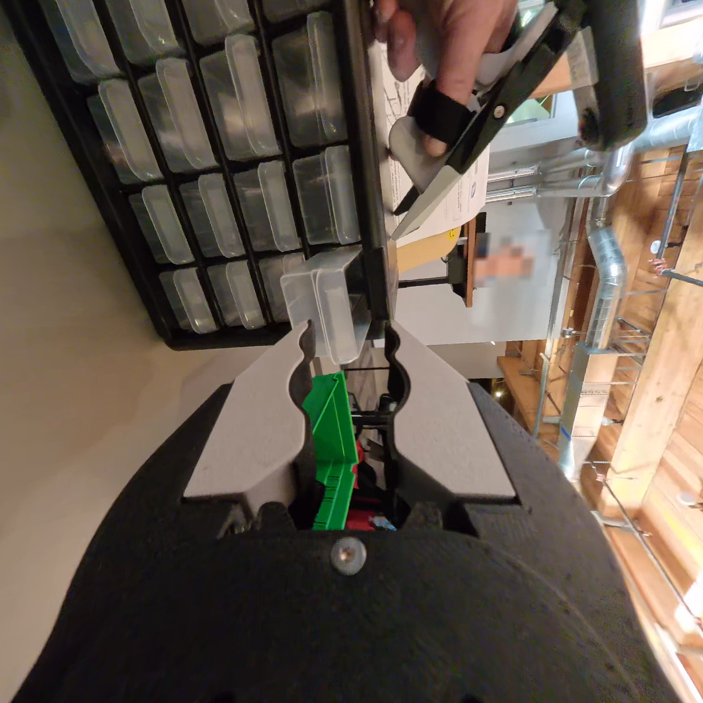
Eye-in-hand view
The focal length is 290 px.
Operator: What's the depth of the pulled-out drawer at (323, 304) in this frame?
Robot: Around 16.7 cm.
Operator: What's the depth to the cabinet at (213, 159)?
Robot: The cabinet at (213, 159) sits about 20.0 cm away.
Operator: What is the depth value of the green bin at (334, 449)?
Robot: The camera is 58.4 cm from the green bin at (334, 449).
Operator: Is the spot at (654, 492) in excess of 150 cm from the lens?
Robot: Yes
